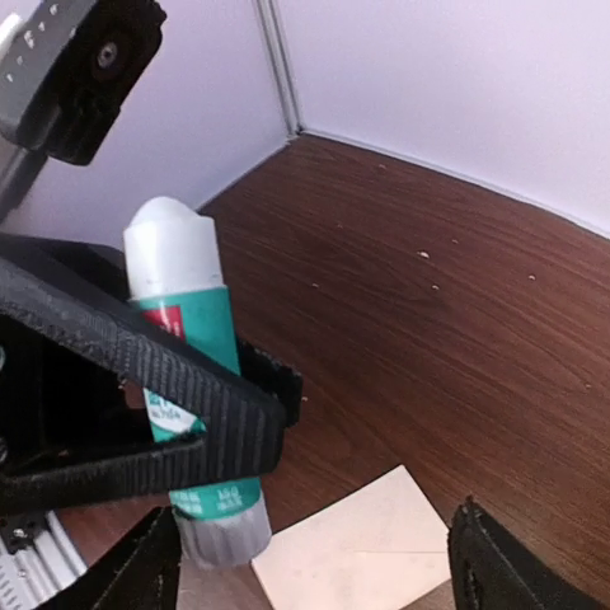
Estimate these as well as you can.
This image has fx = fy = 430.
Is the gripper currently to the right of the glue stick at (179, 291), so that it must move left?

yes

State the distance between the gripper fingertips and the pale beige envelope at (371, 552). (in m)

My estimate: 0.282 m.

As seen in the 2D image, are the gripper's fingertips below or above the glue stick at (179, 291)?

In the 2D image, the gripper's fingertips are below the glue stick at (179, 291).

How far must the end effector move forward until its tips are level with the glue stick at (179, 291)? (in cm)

1.4 cm from the fingertips.

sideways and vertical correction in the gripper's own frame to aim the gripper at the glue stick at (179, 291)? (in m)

You'd move 0.027 m left and 0.056 m up.

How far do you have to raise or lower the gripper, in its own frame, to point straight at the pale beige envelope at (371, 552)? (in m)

The gripper should go 0.235 m down.

